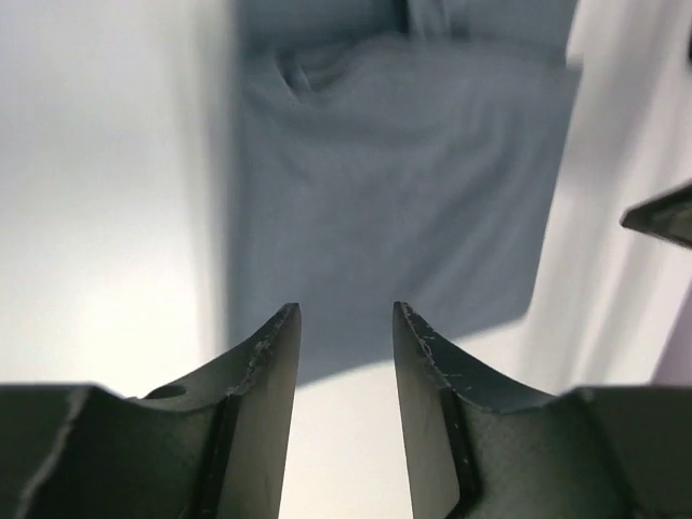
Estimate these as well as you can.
farther of point (492, 159) and point (626, 369)	Point (626, 369).
farther of point (314, 470) and point (89, 36)	Point (314, 470).
farther of point (626, 51) and point (396, 242)	Point (626, 51).
point (395, 94) camera range	22.5 cm.
point (395, 94) → point (314, 470) length	25.9 cm.
line length point (626, 51) to point (396, 242)	27.4 cm.
Euclidean point (89, 36)–point (492, 159)	23.5 cm.
